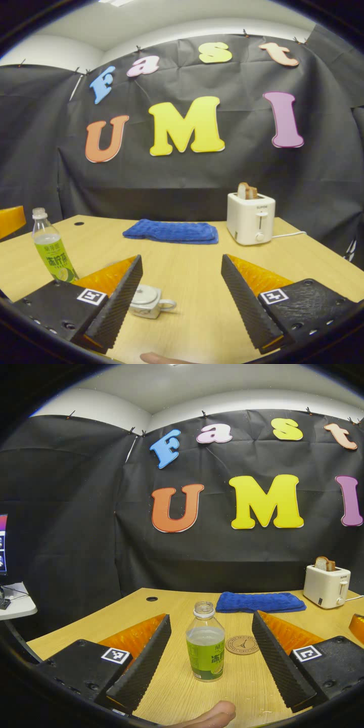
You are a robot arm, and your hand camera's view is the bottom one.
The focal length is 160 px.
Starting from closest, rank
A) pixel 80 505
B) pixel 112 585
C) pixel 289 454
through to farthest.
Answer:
pixel 289 454 < pixel 80 505 < pixel 112 585

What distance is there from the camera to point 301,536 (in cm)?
54.0

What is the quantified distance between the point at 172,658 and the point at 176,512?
700 millimetres

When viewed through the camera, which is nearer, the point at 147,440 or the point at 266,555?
the point at 266,555

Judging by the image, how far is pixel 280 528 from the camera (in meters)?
0.581

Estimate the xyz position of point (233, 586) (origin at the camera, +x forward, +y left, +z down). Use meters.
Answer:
(0.681, -0.227, 0.207)

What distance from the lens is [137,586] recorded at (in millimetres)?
892

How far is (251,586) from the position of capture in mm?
646

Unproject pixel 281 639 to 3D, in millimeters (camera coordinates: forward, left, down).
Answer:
(80, -67, 77)

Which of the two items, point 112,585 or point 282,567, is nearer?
point 282,567

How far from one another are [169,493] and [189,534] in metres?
0.289

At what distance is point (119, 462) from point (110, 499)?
0.324 m

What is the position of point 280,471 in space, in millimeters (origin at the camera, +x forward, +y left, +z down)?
(575, -437, -405)

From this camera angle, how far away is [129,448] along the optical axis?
960 mm

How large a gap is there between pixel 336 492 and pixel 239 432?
2.110 ft

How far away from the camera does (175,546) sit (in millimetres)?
775

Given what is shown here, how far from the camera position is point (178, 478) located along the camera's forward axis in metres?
0.813

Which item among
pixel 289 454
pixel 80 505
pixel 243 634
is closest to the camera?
pixel 243 634

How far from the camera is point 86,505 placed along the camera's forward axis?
76.9 cm

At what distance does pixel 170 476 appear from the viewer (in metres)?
0.833

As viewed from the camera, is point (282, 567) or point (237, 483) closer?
point (282, 567)

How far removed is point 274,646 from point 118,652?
0.100 m

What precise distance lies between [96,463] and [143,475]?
33.8cm
